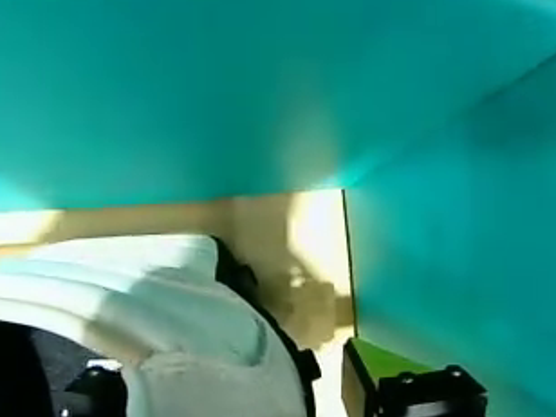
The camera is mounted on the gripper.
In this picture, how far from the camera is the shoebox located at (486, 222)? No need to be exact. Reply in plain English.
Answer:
Roughly 8 centimetres.
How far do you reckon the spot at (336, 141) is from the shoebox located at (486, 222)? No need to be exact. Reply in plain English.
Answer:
~4 centimetres
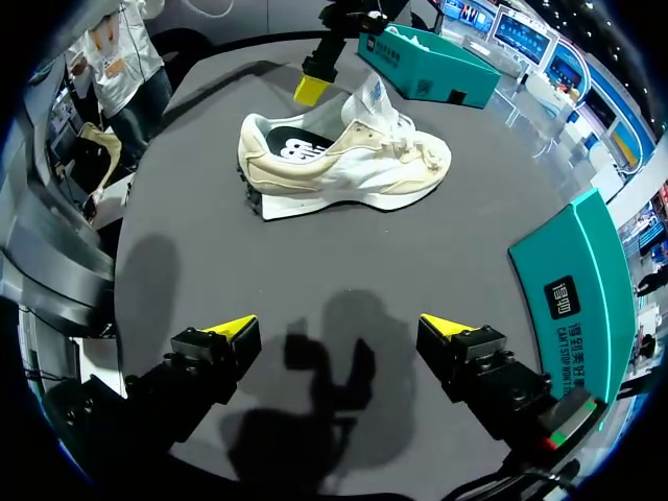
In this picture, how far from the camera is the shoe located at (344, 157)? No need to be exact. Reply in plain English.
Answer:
Roughly 21 centimetres.
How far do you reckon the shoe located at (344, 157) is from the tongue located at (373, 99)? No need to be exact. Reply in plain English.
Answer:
~6 centimetres
